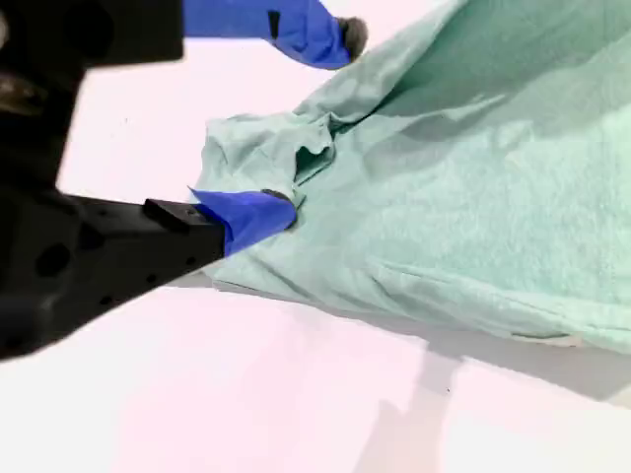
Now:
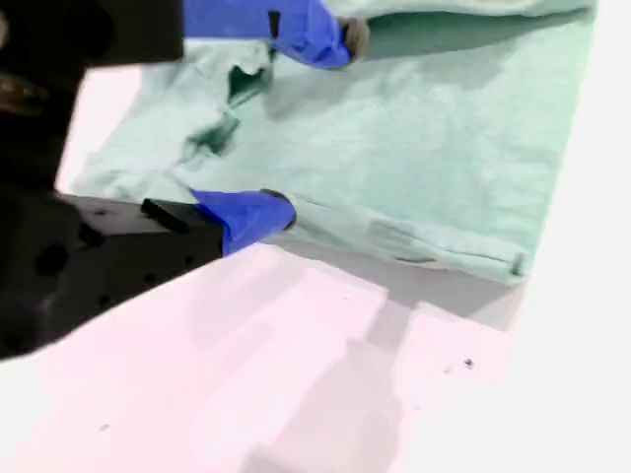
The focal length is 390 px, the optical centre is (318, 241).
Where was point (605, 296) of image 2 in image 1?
out of view
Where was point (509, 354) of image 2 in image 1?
out of view
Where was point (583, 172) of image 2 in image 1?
out of view
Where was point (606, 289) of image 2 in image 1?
out of view
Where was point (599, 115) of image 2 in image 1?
out of view
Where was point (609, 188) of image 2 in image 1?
out of view
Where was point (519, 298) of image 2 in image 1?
out of view
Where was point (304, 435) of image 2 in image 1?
out of view
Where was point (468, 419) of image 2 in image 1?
out of view
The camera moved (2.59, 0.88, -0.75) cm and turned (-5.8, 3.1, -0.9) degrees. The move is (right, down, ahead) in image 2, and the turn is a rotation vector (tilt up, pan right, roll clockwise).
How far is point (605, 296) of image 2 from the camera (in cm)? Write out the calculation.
Match in image 1: out of view, so can't triangulate
Estimated depth: about 10.7 cm
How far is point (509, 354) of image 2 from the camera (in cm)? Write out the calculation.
Match in image 1: out of view, so can't triangulate
Estimated depth: about 11.5 cm
